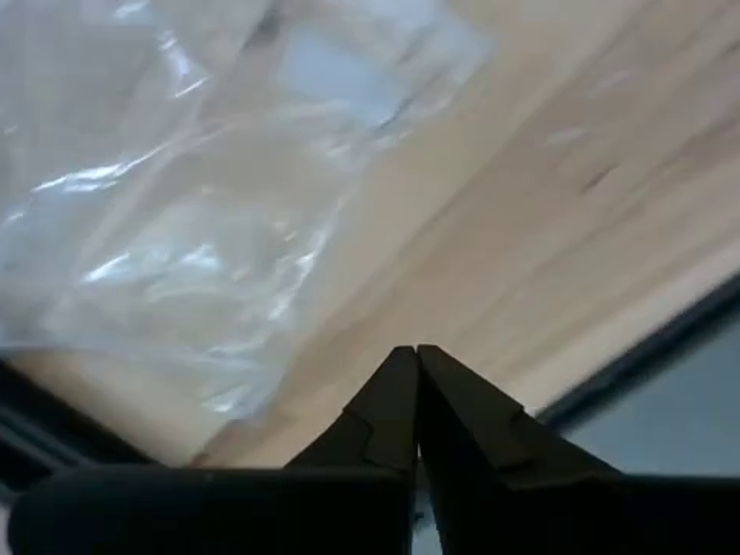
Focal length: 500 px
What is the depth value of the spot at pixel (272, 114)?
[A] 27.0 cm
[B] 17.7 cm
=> B
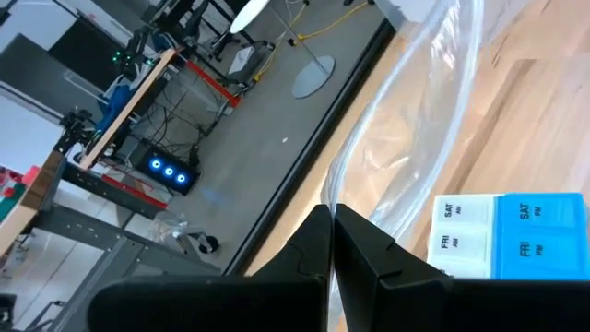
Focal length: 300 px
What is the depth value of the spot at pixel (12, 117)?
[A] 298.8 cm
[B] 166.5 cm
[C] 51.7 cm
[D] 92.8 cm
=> A
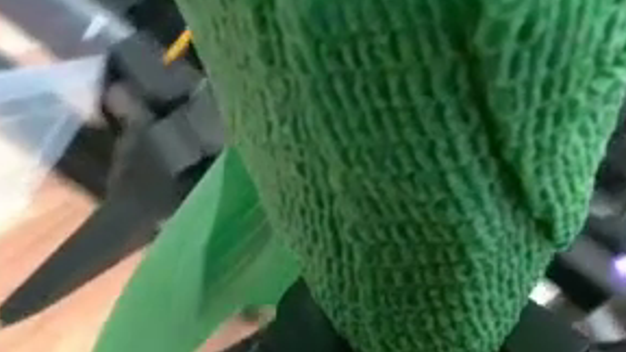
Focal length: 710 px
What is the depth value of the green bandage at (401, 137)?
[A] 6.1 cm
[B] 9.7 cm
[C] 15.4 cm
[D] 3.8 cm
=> A
